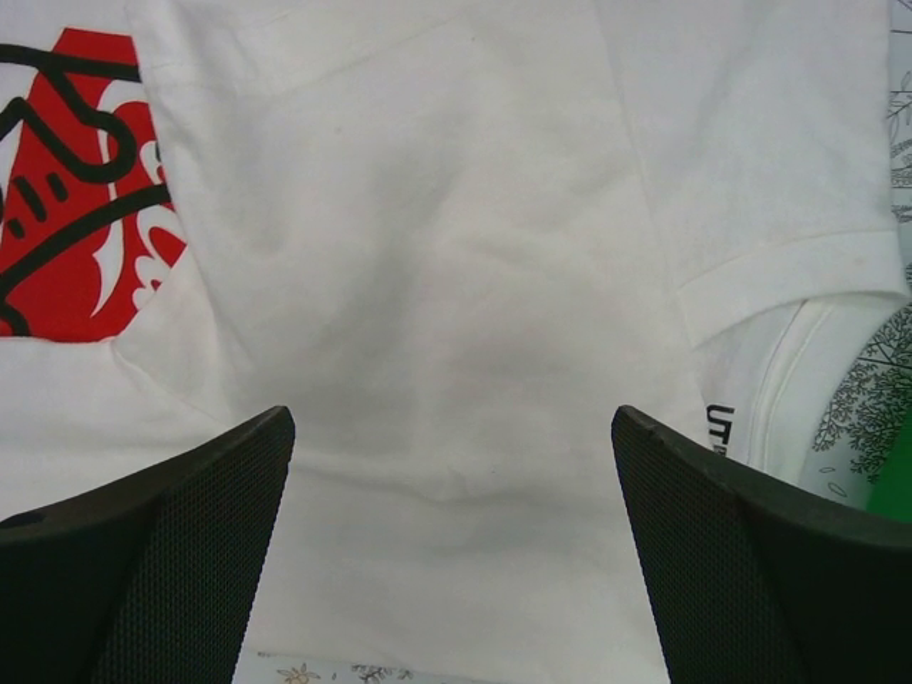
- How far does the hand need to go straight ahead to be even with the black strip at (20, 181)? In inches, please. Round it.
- Approximately 4 inches.
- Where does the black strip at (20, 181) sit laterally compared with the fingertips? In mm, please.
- Estimate: 175 millimeters left.
